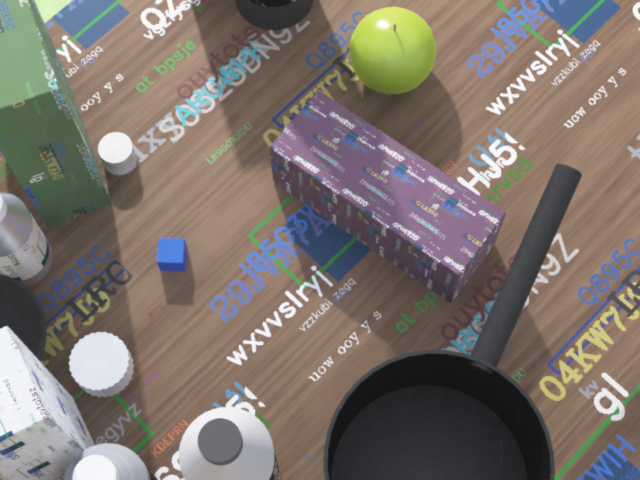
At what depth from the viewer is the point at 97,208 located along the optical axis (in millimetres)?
1022

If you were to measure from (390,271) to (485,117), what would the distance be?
6.85 inches

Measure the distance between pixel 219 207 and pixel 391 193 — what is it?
167 millimetres

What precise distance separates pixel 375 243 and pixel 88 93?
1.004ft

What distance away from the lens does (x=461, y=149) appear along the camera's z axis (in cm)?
104.4

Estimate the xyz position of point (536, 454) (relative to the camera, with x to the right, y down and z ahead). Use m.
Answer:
(0.167, 0.166, 0.892)

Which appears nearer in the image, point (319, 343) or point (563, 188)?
point (563, 188)

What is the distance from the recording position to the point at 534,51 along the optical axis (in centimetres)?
107.9

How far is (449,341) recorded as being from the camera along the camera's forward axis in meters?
0.980

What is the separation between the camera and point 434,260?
931 millimetres

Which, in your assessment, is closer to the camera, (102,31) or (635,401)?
(635,401)

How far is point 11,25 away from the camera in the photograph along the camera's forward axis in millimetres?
845

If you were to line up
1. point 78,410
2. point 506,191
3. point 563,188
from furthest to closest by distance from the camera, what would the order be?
1. point 506,191
2. point 78,410
3. point 563,188

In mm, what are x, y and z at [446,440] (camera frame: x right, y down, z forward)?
(104, 164, 945)

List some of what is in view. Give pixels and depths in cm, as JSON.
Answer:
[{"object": "cap", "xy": [101, 364], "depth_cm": 94.8}, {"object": "box", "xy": [385, 195], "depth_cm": 94.9}]

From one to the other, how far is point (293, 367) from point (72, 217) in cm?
23.8

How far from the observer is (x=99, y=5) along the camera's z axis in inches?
43.36

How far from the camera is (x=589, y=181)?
1.031 metres
